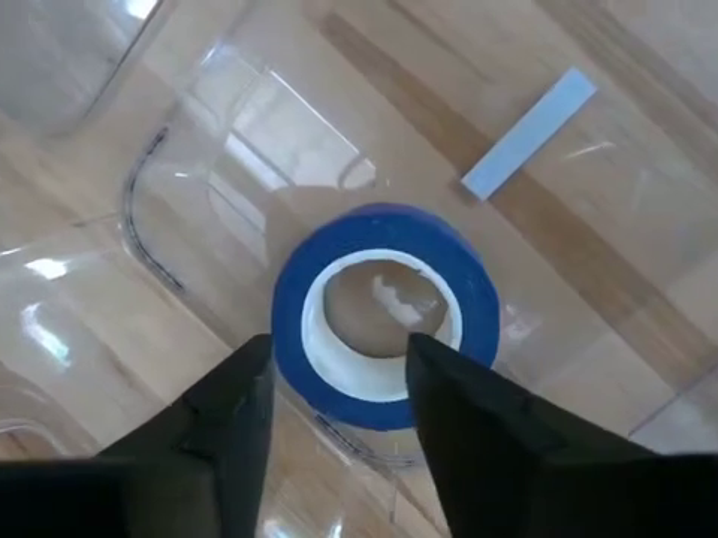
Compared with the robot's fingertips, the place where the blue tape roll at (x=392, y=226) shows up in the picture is higher.
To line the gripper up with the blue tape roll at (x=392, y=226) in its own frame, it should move 1.3 centimetres right and 2.3 centimetres up.
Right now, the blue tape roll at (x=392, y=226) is 3.4 centimetres from the gripper tips.
